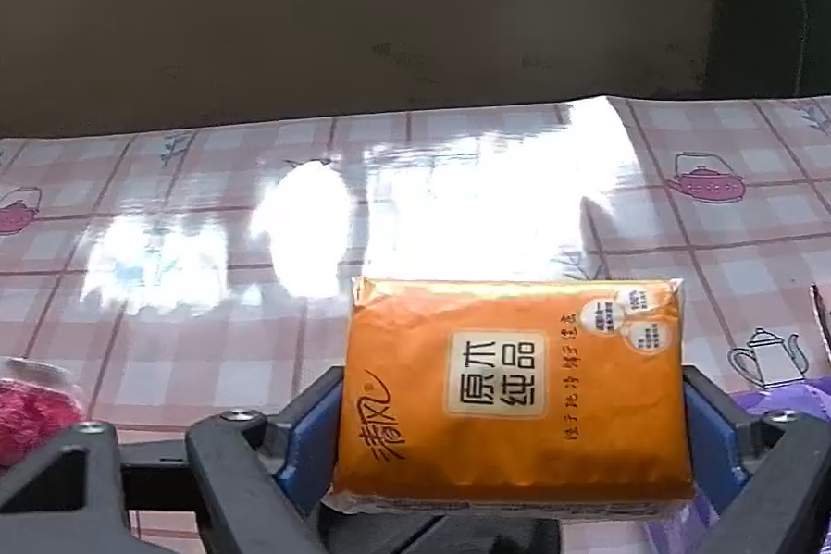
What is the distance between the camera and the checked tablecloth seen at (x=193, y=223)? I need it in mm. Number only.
473
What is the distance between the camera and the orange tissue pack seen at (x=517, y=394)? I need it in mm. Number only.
126
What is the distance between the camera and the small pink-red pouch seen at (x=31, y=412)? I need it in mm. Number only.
267
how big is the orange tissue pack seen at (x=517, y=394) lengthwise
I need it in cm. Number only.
6.5
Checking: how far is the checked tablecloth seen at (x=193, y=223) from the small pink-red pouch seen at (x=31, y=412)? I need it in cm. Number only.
22.6
